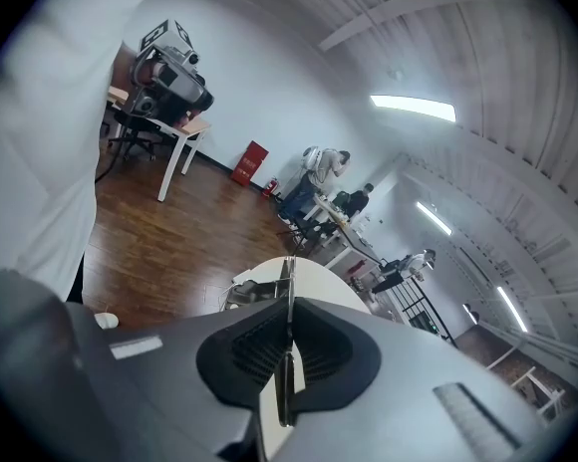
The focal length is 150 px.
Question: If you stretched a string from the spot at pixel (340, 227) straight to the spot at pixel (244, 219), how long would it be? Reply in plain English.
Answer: Straight-line distance, the spot at pixel (340, 227) to the spot at pixel (244, 219): 1.14 m.

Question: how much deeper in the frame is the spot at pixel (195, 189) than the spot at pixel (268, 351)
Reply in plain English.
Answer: The distance from the camera to the spot at pixel (195, 189) exceeds that to the spot at pixel (268, 351) by 1.37 m.

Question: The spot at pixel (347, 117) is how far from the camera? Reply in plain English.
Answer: From the lens, the spot at pixel (347, 117) is about 1.87 m away.

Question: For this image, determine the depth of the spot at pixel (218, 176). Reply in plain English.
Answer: By my estimate, the spot at pixel (218, 176) is 1.92 m from the camera.

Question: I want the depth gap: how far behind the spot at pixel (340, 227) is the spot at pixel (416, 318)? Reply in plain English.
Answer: The front-to-back separation from the spot at pixel (340, 227) back to the spot at pixel (416, 318) is 0.72 m.

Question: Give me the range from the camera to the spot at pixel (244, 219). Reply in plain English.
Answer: The distance between the lens and the spot at pixel (244, 219) is 1.67 m.

